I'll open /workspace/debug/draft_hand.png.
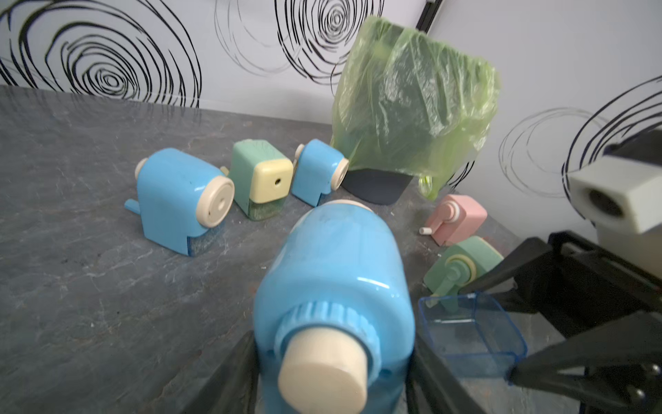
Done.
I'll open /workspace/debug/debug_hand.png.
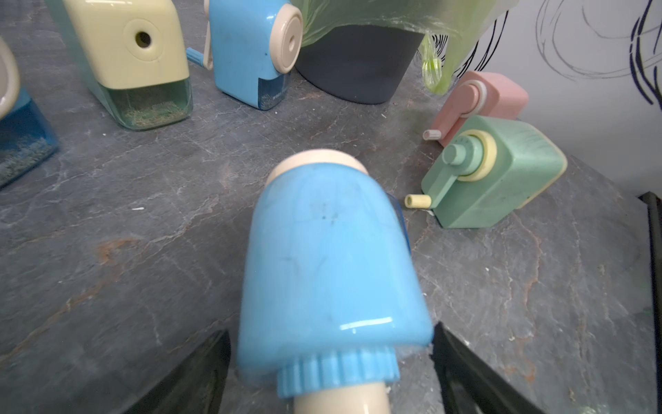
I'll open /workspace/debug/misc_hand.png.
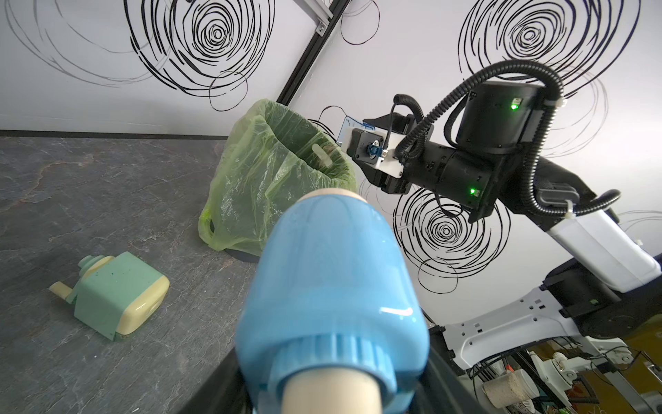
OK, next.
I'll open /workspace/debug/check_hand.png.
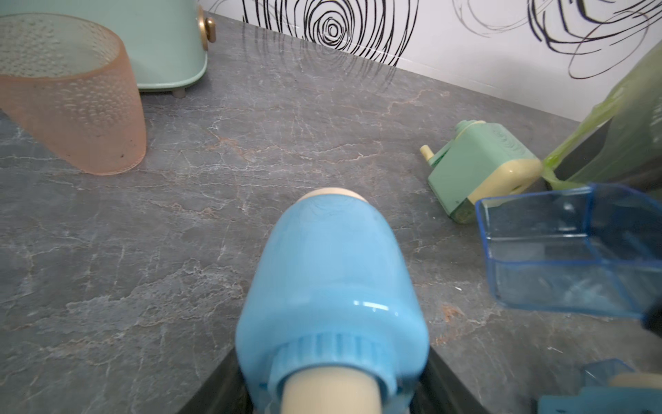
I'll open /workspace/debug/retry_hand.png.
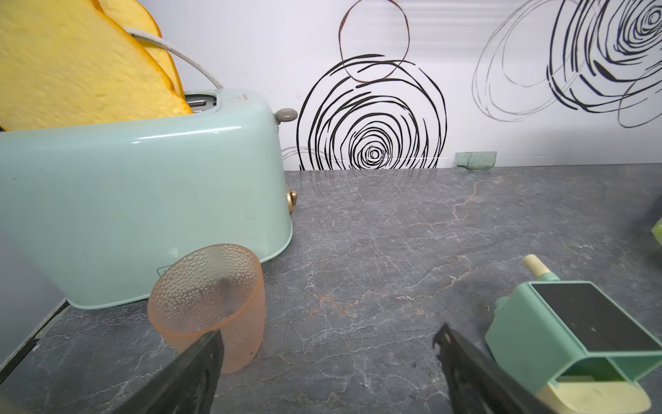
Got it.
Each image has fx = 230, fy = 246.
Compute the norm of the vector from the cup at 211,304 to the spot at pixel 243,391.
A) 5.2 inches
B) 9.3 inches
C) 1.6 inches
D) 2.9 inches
D
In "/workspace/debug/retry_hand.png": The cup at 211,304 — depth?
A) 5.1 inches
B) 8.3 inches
B
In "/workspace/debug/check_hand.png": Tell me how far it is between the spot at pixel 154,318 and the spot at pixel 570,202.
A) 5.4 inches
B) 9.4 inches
B
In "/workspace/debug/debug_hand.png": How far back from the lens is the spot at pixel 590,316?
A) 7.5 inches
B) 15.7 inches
A
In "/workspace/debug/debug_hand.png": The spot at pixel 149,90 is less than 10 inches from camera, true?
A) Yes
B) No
A
